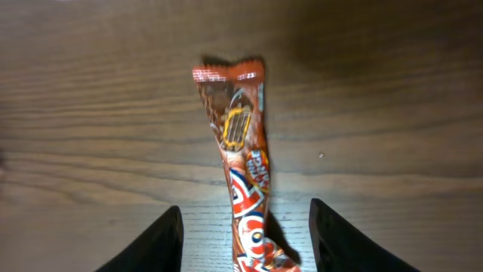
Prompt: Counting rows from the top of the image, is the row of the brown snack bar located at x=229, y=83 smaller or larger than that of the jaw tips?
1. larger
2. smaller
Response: 2. smaller

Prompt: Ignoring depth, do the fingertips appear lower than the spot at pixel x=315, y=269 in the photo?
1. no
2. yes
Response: 1. no

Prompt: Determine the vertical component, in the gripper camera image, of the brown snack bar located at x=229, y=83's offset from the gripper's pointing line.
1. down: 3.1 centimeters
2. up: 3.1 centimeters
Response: 2. up: 3.1 centimeters

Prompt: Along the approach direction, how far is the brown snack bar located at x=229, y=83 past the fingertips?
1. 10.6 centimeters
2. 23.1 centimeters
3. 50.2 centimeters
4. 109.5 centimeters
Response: 1. 10.6 centimeters

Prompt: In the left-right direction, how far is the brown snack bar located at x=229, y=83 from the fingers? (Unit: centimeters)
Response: left: 0.8 centimeters

